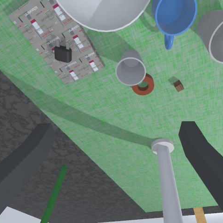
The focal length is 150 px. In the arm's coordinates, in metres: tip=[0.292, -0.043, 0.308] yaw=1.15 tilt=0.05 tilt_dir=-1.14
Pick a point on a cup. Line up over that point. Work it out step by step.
Cup: pixel (130, 68)
Going straight down, the gripper lands at: (129, 25)
Error right in the picture ≈ 0.001 m
Error up in the picture ≈ -0.099 m
Picture right, in the arm's axes = (cos(yaw), sin(yaw)) = (cos(1.15), sin(1.15)) = (0.408, 0.913)
Picture up, in the arm's axes = (-sin(yaw), cos(yaw)) = (-0.913, 0.408)
Move = error right × picture right + error up × picture up = 0.001 × (0.408, 0.913) + (-0.099) × (-0.913, 0.408) = (0.091, -0.039) m
New position = tip + move = (0.292, -0.043) + (0.091, -0.039) = (0.383, -0.082) m
Distance to move = √(0.091² + (-0.039)²) = 0.099 m
Lined up before the move (within 0.02 m)? 0.099 ≥ 0.02, so no
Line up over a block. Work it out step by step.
Block: pixel (178, 86)
Going straight down, the gripper lands at: (129, 25)
Error right in the picture ≈ 0.132 m
Error up in the picture ≈ -0.147 m
Picture right, in the arm's axes = (cos(yaw), sin(yaw)) = (cos(1.15), sin(1.15)) = (0.408, 0.913)
Picture up, in the arm's axes = (-sin(yaw), cos(yaw)) = (-0.913, 0.408)
Move = error right × picture right + error up × picture up = 0.132 × (0.408, 0.913) + (-0.147) × (-0.913, 0.408) = (0.188, 0.061) m
New position = tip + move = (0.292, -0.043) + (0.188, 0.061) = (0.480, 0.018) m
Distance to move = √(0.188² + 0.061²) = 0.198 m
Lined up before the move (within 0.02 m)? 0.198 ≥ 0.02, so no
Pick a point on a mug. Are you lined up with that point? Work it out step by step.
Mug: pixel (173, 17)
Going straight down, the gripper lands at: (129, 25)
Error right in the picture ≈ 0.095 m
Error up in the picture ≈ 0.015 m
Picture right, in the arm's axes = (cos(yaw), sin(yaw)) = (cos(1.15), sin(1.15)) = (0.408, 0.913)
Picture up, in the arm's axes = (-sin(yaw), cos(yaw)) = (-0.913, 0.408)
Move = error right × picture right + error up × picture up = 0.095 × (0.408, 0.913) + 0.015 × (-0.913, 0.408) = (0.025, 0.093) m
New position = tip + move = (0.292, -0.043) + (0.025, 0.093) = (0.317, 0.050) m
Distance to move = √(0.025² + 0.093²) = 0.096 m
Lined up (within 0.02 m)? 0.096 ≥ 0.02, so no
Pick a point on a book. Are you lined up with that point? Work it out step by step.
Book: pixel (54, 27)
Going straight down, the gripper lands at: (129, 25)
Error right in the picture ≈ -0.170 m
Error up in the picture ≈ 0.003 m
Picture right, in the arm's axes = (cos(yaw), sin(yaw)) = (cos(1.15), sin(1.15)) = (0.408, 0.913)
Picture up, in the arm's axes = (-sin(yaw), cos(yaw)) = (-0.913, 0.408)
Move = error right × picture right + error up × picture up = -0.170 × (0.408, 0.913) + 0.003 × (-0.913, 0.408) = (-0.072, -0.154) m
New position = tip + move = (0.292, -0.043) + (-0.072, -0.154) = (0.220, -0.197) m
Distance to move = √((-0.072)² + (-0.154)²) = 0.170 m
Lined up (within 0.02 m)? 0.170 ≥ 0.02, so no
